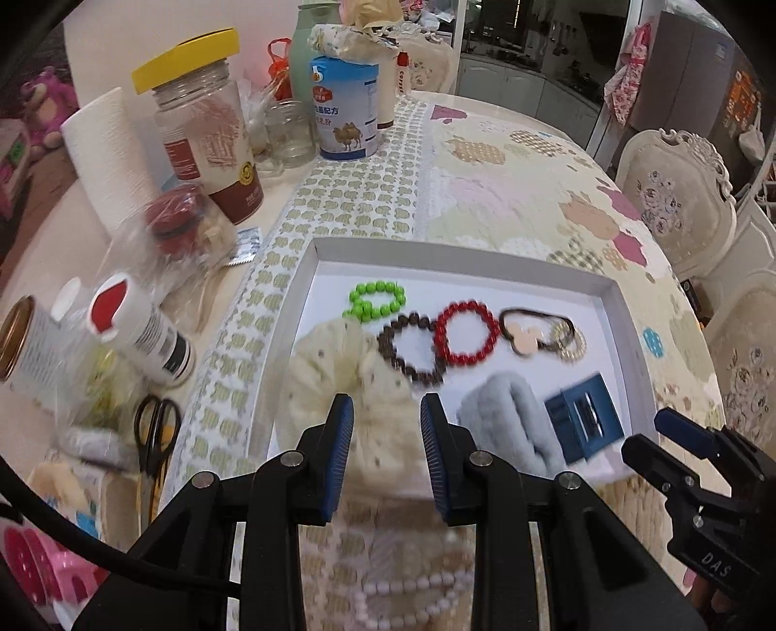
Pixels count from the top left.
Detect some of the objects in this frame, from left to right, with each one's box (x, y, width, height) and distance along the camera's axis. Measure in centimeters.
1. black scissors: [134, 394, 48, 137]; 19.6 cm
2. white shallow box: [249, 237, 408, 248]; 28.8 cm
3. cream fabric scrunchie: [275, 318, 153, 176]; 16.8 cm
4. blue milk powder can: [310, 56, 69, 105]; 32.1 cm
5. green bead bracelet: [342, 280, 64, 43]; 25.6 cm
6. dark brown bead bracelet: [377, 312, 70, 74]; 21.2 cm
7. red bead bracelet: [434, 300, 66, 66]; 23.2 cm
8. blue jewelry box: [545, 373, 79, 91]; 19.2 cm

